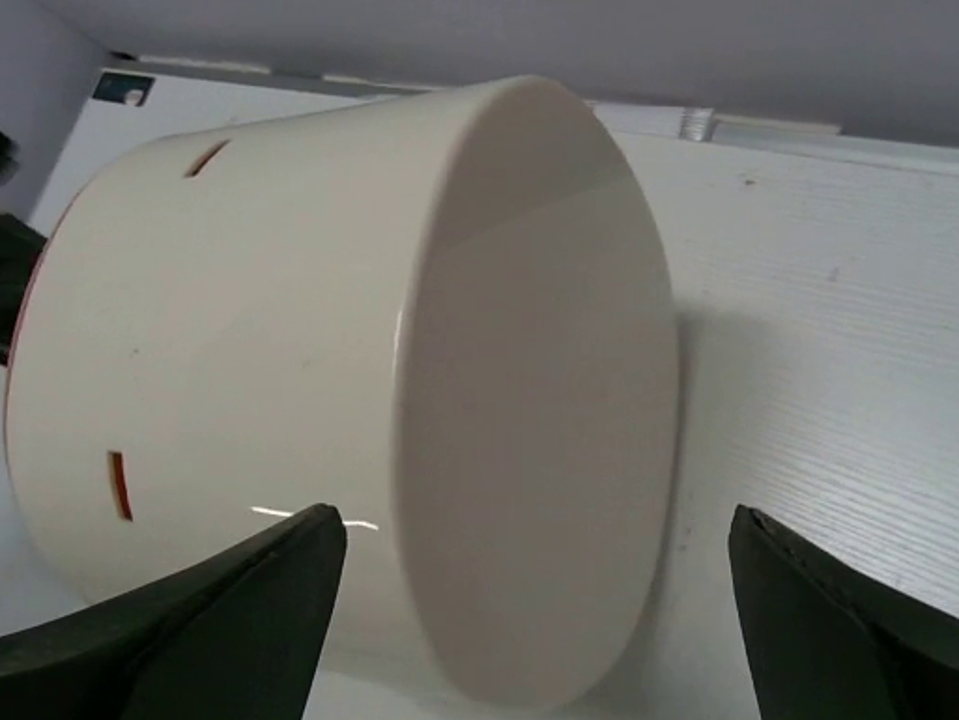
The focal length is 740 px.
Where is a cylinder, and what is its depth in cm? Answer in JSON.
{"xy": [389, 311], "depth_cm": 18.7}
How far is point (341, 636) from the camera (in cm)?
21.4
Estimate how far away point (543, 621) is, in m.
0.260
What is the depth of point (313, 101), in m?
0.627
